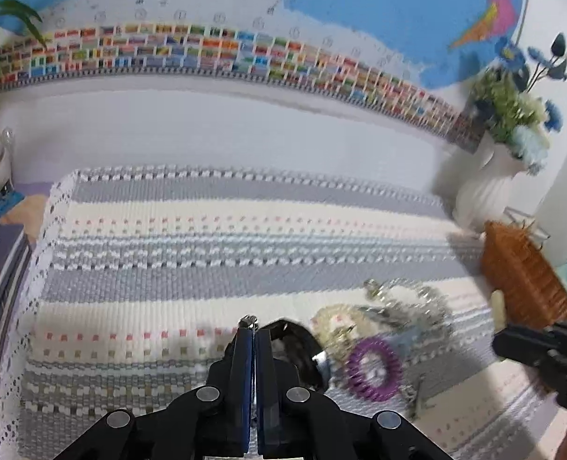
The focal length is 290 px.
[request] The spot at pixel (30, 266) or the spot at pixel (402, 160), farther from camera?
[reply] The spot at pixel (402, 160).
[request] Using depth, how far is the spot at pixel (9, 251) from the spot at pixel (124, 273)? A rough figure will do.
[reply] 109 mm.
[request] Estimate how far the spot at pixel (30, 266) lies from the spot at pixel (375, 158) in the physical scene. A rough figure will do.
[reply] 450 mm.
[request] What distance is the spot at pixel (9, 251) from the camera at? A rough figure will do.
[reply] 155 mm.
